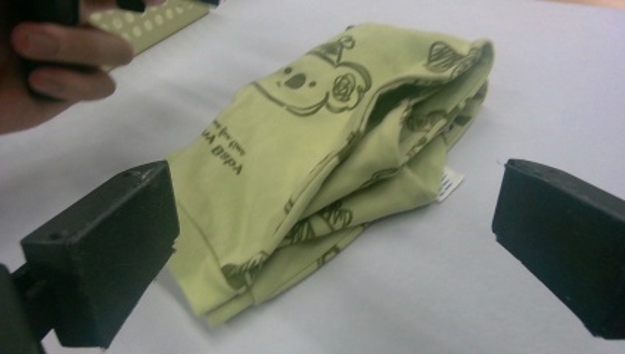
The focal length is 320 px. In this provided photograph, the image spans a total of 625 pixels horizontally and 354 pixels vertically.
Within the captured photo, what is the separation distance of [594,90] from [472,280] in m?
0.186

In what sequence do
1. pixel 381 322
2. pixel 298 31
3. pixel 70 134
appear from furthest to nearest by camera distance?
pixel 298 31 > pixel 70 134 > pixel 381 322

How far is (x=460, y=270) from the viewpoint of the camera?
15.7cm

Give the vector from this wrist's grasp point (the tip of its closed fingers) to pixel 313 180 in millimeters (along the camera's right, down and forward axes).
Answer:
(-8, -5, 42)

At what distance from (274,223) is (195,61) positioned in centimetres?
25.1

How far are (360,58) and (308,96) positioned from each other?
44mm

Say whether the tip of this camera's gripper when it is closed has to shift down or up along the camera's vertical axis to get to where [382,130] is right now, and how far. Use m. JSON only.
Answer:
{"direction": "up", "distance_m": 0.030}

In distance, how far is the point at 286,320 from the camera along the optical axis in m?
0.152

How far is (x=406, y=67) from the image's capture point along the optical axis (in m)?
0.205

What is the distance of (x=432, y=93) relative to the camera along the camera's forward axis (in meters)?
0.192

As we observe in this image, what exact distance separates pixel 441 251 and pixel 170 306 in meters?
0.142

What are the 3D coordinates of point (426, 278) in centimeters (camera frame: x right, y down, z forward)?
(5.6, 4.9, 15.5)

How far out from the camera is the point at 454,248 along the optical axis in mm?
164

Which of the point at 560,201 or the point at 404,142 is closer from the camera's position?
the point at 560,201

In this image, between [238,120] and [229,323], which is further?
[238,120]

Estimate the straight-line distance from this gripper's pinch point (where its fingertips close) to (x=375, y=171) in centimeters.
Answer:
5.5

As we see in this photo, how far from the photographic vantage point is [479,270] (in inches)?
6.15

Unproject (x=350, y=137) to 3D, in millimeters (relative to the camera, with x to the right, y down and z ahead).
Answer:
(19, -19, 158)

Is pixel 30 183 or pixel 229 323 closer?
pixel 229 323

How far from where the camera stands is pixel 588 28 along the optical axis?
0.925 feet

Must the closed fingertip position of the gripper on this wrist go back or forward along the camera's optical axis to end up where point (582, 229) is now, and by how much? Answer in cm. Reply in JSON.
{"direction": "back", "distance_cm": 4.7}

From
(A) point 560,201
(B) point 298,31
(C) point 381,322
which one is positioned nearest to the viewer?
(A) point 560,201

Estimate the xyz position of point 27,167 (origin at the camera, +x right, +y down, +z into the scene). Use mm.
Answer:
(-229, -8, 256)

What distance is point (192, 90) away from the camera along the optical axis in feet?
0.976

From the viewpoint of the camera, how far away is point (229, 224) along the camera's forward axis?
17.2 centimetres

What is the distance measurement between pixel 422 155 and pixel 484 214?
0.047 metres

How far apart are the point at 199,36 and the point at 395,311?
36.3 cm
